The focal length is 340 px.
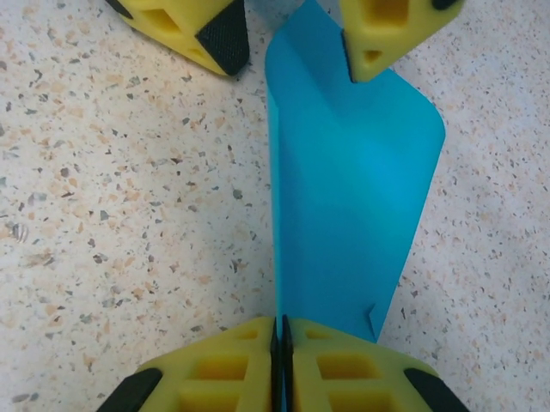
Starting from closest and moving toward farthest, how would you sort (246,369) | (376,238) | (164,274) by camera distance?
(246,369) < (164,274) < (376,238)

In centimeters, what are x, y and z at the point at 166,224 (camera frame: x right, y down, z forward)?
(-3.4, 0.5, 10.4)

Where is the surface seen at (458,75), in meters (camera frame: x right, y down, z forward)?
(0.103, -0.076, 0.189)

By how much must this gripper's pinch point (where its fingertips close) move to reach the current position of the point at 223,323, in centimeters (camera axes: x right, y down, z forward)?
(-1.8, 0.0, 0.9)

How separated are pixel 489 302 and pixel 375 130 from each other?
0.304 feet

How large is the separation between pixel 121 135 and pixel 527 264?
192 mm

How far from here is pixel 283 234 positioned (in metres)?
0.11

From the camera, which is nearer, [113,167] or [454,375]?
[113,167]

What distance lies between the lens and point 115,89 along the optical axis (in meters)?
0.11

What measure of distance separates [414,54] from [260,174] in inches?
4.75

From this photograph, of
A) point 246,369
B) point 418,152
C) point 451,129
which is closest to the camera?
point 246,369

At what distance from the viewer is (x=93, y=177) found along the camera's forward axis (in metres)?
0.10

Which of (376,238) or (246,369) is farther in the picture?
(376,238)

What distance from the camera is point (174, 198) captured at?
0.11m

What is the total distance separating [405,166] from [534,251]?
0.09 m

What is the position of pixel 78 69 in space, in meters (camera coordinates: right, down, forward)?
(-0.063, -0.044, 0.106)

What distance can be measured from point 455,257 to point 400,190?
0.135 ft

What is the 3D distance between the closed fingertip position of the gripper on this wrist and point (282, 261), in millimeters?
25

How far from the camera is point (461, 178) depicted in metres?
0.17

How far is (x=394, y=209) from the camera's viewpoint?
13.7 cm

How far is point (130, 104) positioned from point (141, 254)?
50 mm

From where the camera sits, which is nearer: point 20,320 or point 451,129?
point 20,320

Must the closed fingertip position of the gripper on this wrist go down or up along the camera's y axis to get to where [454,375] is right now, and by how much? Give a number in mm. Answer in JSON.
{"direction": "down", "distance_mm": 31}

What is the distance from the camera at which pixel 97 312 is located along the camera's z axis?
3.55 inches

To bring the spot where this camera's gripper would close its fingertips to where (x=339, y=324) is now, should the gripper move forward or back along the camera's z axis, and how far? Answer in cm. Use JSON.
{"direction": "forward", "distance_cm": 2.0}

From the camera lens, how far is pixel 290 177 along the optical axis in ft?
0.40

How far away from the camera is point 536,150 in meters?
0.20
